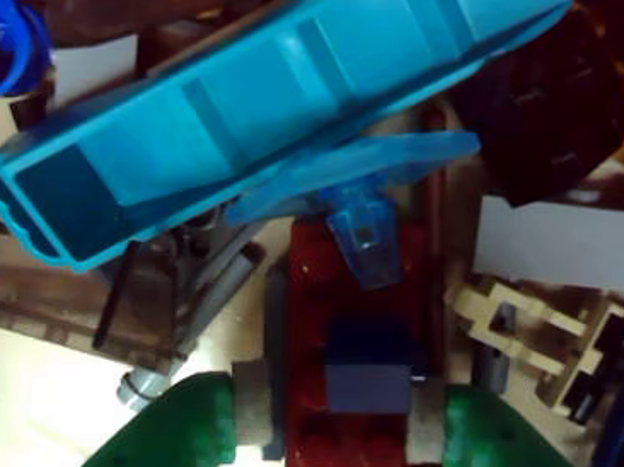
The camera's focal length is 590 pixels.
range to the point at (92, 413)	8.5 cm.
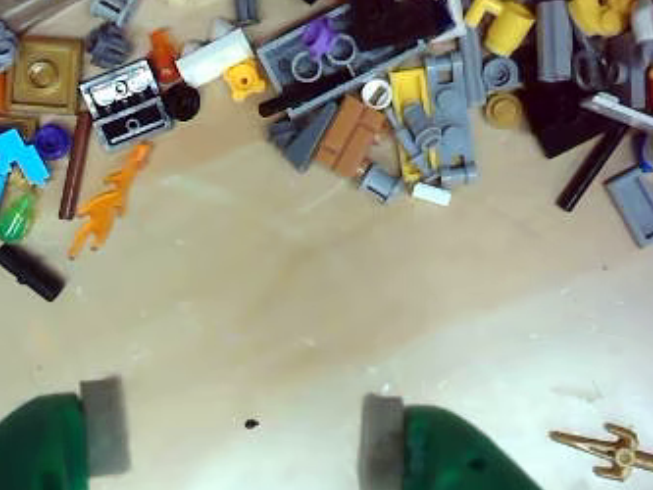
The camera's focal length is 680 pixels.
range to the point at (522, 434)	17.9 cm.
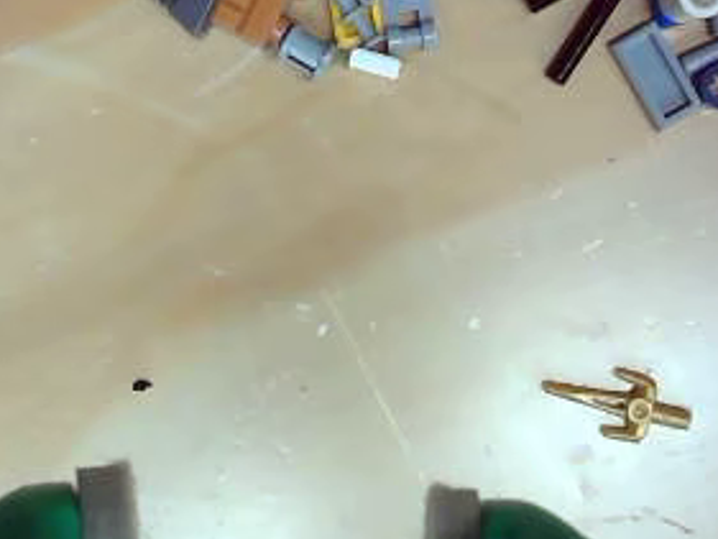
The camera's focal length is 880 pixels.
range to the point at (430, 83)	16.9 cm.
